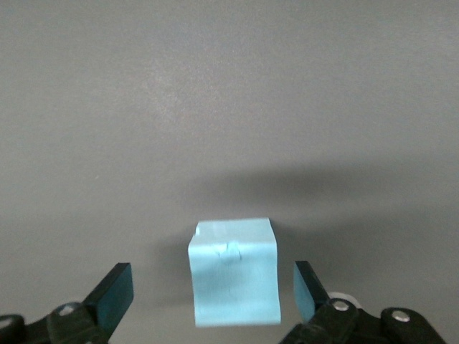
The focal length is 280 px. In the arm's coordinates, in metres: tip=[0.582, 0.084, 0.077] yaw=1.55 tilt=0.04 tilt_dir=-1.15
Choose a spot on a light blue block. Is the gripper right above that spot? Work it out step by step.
Light blue block: at (232, 252)
Going straight down, the gripper lands at: (217, 267)
Gap right in the image ≈ 0.010 m
Gap up in the image ≈ 0.009 m
Image right, in the arm's axes = (cos(yaw), sin(yaw)) = (cos(1.55), sin(1.55)) = (0.021, 1.000)
Image up, in the arm's axes = (-sin(yaw), cos(yaw)) = (-1.000, 0.021)
Move = gap right · image right + gap up · image up = 0.010 · (0.021, 1.000) + 0.009 · (-1.000, 0.021) = (-0.009, 0.010) m
New position = tip + move = (0.582, 0.084) + (-0.009, 0.010) = (0.573, 0.094) m
Length of the move = √((-0.009)² + 0.010²) = 0.013 m
Lined up (within 0.02 m)? 0.013 < 0.02, so yes
